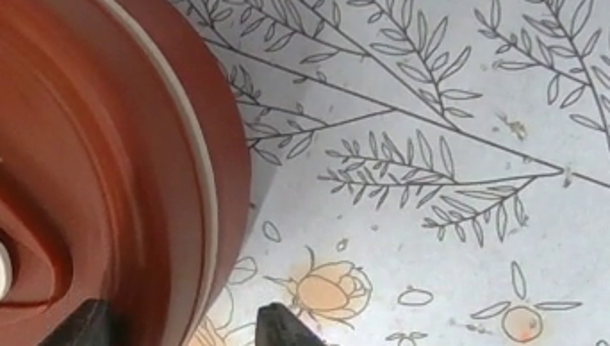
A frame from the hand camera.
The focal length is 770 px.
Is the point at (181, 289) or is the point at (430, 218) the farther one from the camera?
The point at (430, 218)
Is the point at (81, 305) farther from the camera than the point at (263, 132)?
No
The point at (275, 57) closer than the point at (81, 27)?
No
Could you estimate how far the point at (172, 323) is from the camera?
0.147 m
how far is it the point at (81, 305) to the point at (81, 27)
0.049 m
